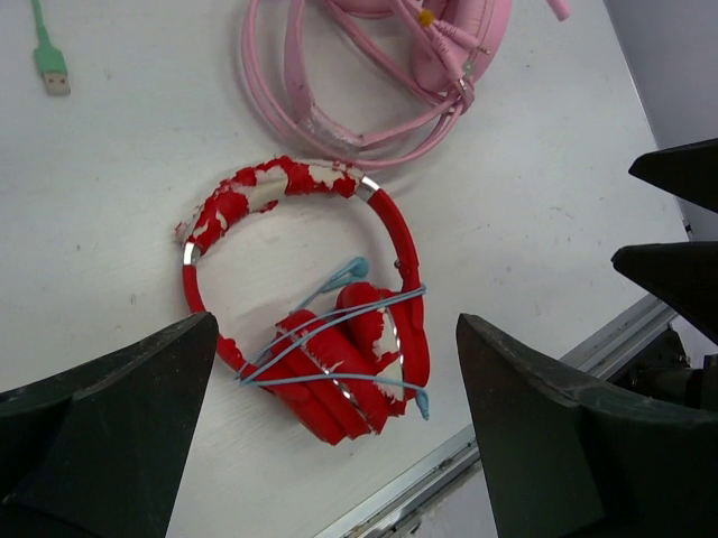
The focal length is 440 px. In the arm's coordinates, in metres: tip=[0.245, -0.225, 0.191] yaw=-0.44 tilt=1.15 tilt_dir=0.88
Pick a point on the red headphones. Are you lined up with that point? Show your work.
Red headphones: at (348, 408)
Spot straight below the gripper: (234, 341)
Gap right in the picture ≈ 0.059 m
Gap up in the picture ≈ -0.040 m
Picture right, in the arm's axes = (cos(yaw), sin(yaw)) = (cos(-0.44), sin(-0.44)) = (0.905, -0.426)
Picture up, in the arm's axes = (-sin(yaw), cos(yaw)) = (0.426, 0.905)
Move = gap right * picture right + gap up * picture up = 0.059 * (0.905, -0.426) + (-0.040) * (0.426, 0.905) = (0.036, -0.061) m
Goal = tip + move = (0.245, -0.225) + (0.036, -0.061) = (0.281, -0.286) m
Length of the move = sqrt(0.036^2 + (-0.061)^2) = 0.071 m
Lined up (within 0.02 m)? 0.071 >= 0.02, so no
